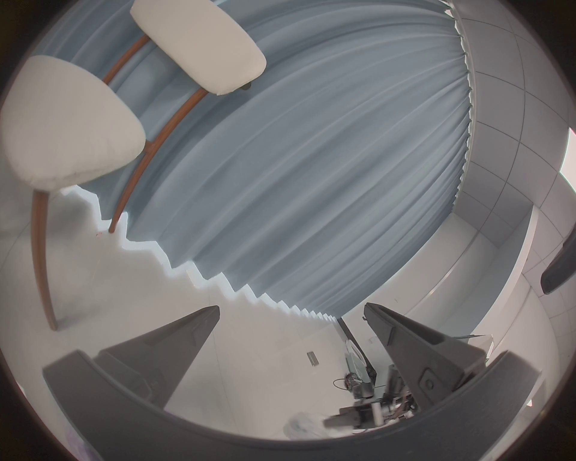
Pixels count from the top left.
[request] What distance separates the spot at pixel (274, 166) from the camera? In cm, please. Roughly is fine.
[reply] around 50cm
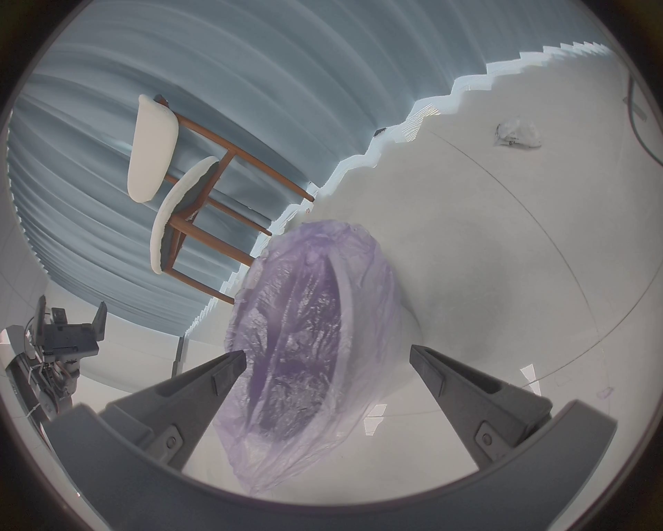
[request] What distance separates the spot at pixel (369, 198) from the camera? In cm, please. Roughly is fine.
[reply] around 52cm
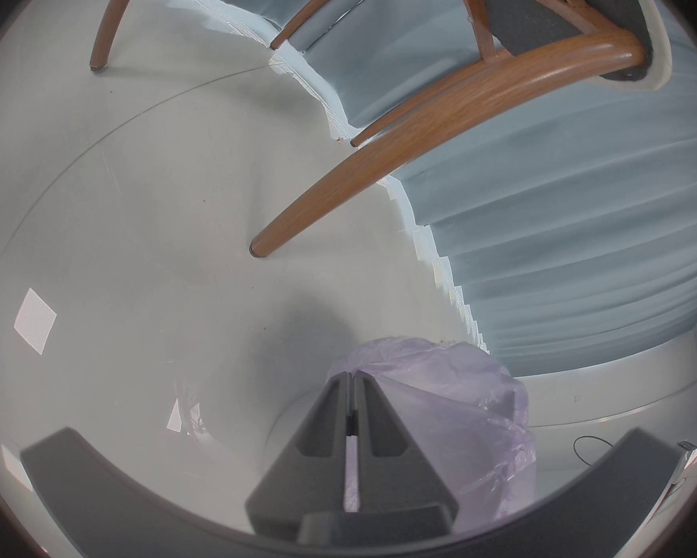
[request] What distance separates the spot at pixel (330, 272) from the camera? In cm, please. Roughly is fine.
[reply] around 34cm
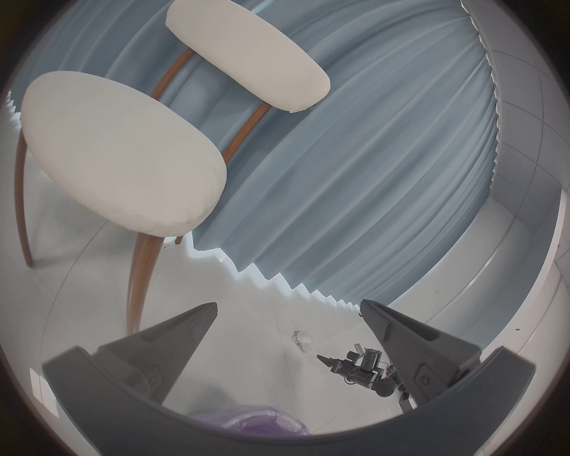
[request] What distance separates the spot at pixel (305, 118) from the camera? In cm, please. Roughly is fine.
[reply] around 40cm
